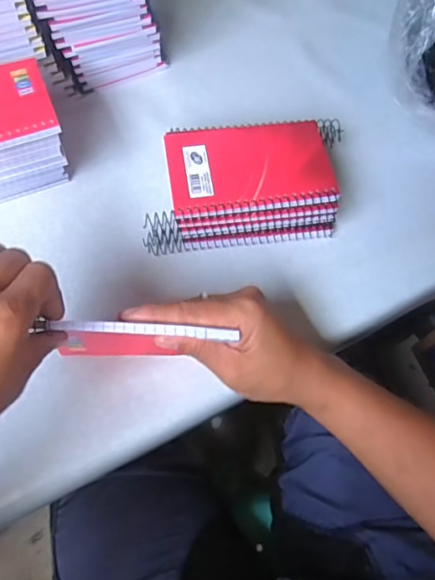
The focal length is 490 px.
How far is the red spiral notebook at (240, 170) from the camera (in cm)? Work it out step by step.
Endpoints: (169, 182), (331, 161)
True span ≈ 13.3 cm
Apparent span = √((331 − 169)² + (182 − 161)²) = 163 px
Depth = focal length × true span ÷ apparent span = 490 × 13.3 ÷ 163 = 40.0 cm
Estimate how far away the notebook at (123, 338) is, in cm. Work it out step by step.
Endpoints: (30, 332), (240, 339)
True span ≈ 14.2 cm
Apparent span = √((240 − 30)² + (339 − 332)²) = 210 px
Depth = focal length × true span ÷ apparent span = 490 × 14.2 ÷ 210 = 33.1 cm
